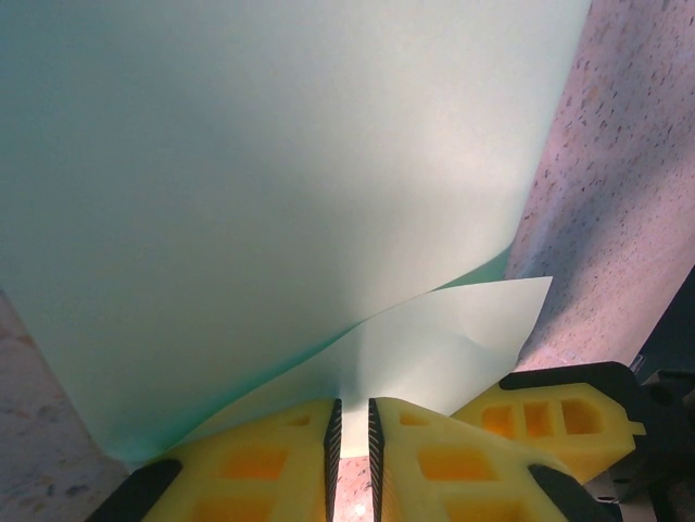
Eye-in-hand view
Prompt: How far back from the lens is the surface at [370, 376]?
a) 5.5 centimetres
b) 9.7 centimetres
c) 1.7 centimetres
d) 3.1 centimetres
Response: b

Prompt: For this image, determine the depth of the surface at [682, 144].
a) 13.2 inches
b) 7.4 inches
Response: b

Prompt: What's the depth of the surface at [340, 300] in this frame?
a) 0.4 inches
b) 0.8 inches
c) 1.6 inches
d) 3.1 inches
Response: d

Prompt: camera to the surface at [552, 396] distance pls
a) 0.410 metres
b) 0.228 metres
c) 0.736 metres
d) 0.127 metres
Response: d

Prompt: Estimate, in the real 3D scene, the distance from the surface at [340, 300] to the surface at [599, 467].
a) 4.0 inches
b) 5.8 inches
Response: a

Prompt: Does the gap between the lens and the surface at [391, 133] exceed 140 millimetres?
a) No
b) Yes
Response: a

